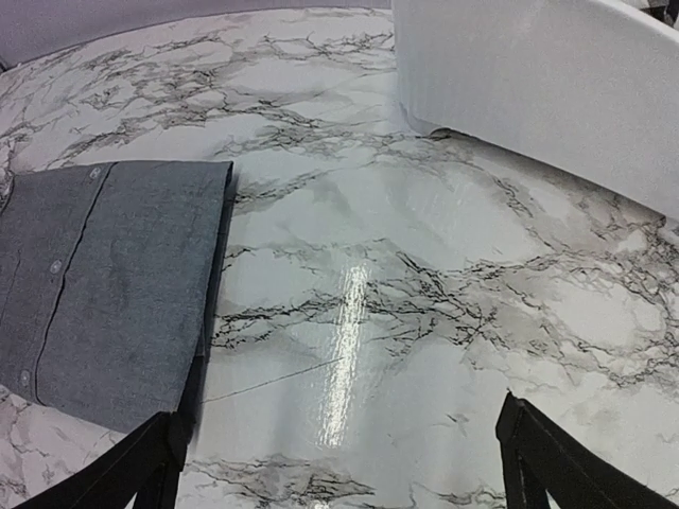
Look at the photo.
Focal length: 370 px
Operator: Give a pixel on the grey shirt, and its distance along the optical axis in centimetres.
Robot: (106, 276), 22.7 centimetres
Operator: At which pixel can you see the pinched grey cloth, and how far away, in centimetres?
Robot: pinched grey cloth not found
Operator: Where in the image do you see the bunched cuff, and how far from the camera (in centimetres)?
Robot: can't see any bunched cuff
